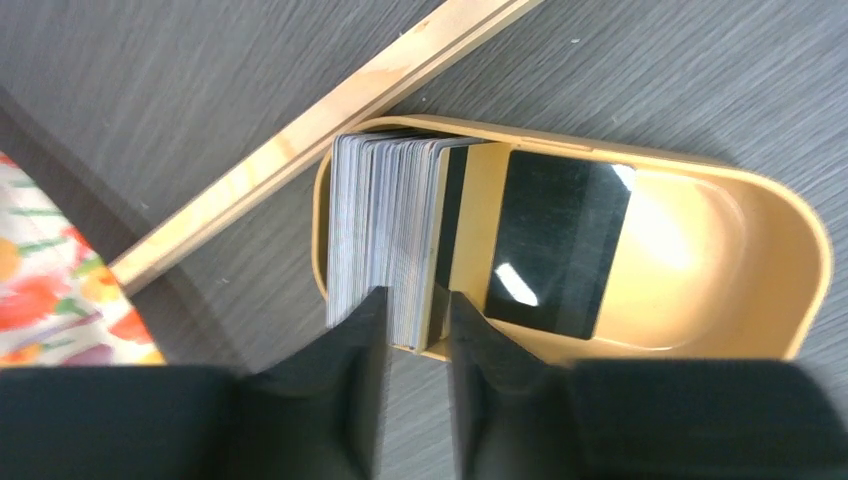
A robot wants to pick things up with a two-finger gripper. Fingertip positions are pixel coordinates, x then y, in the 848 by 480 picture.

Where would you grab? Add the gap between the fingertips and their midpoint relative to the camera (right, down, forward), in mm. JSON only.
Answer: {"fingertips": [[704, 237], [834, 160]], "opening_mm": 46, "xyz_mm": [127, -16, 159]}

